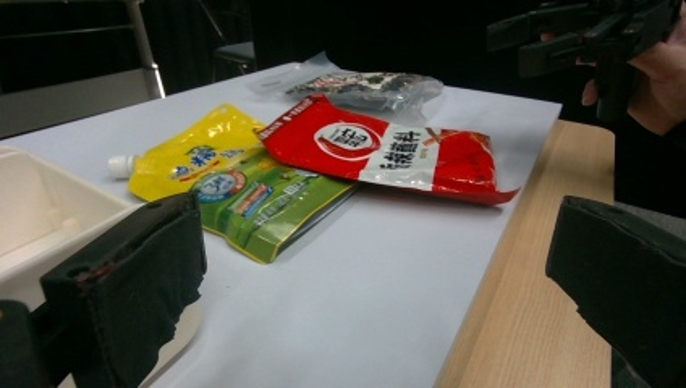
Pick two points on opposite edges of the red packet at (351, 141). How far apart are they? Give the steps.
True span: about 20.3 cm
Opposite edges: (273, 123), (493, 175)
Apparent span = sqrt((493 - 273)^2 + (175 - 123)^2) = 226 px
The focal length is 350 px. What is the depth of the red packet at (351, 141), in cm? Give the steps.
Distance = focal length * true span / apparent span = 350 * 20.3 / 226 = 31.4 cm
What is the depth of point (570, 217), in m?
0.081
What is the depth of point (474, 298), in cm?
21.2
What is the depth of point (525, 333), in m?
0.206
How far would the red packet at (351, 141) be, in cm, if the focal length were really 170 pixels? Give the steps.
Distance = focal length * true span / apparent span = 170 * 20.3 / 226 = 15.3 cm
